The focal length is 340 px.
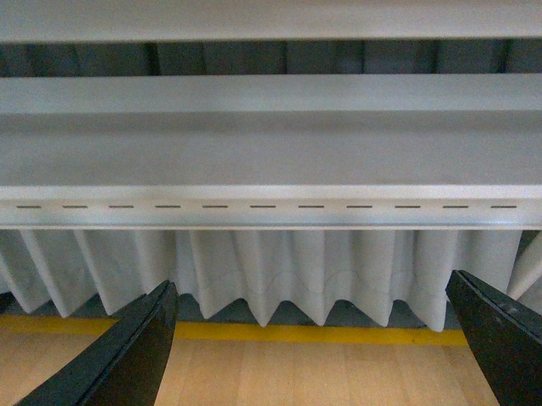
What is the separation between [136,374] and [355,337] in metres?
0.77

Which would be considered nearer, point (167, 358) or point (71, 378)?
point (71, 378)

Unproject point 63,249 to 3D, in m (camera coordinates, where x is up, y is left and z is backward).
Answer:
(-0.106, 0.524, -0.842)

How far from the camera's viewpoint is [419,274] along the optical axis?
0.80m

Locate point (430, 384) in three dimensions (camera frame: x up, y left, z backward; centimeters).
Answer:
(-37.1, -33.3, -69.7)

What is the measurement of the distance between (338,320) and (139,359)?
2.518 feet

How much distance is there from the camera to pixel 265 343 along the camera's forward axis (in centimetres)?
76.3

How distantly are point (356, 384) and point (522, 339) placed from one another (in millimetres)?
731

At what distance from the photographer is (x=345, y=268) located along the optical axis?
827mm

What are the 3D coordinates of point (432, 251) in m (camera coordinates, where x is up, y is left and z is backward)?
(-0.099, -0.359, -0.748)

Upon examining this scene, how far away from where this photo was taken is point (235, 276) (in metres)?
0.83

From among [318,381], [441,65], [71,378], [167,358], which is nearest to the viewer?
[71,378]

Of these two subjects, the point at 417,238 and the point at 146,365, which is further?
the point at 417,238

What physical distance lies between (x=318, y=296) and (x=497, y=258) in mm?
393

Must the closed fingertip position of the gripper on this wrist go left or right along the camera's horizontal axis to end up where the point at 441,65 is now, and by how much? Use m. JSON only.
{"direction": "right", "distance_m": 0.303}

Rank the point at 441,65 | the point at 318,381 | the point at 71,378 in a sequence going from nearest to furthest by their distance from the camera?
the point at 71,378, the point at 441,65, the point at 318,381

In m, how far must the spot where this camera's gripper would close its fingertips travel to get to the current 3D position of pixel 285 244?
0.71

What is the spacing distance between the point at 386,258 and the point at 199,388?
1.609ft

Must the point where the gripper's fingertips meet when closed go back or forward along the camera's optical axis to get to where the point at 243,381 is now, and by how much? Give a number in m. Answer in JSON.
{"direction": "forward", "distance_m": 0.614}

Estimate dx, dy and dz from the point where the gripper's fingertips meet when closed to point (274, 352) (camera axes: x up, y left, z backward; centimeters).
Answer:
(-30.3, 0.0, -65.2)

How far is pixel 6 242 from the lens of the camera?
827 mm

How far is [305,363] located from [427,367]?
0.26 meters

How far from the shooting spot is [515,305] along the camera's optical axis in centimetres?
7.9

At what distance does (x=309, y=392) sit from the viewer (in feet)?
2.28

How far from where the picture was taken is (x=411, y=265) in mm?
814

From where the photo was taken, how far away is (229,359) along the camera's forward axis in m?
0.74

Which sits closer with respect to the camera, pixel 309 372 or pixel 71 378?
pixel 71 378
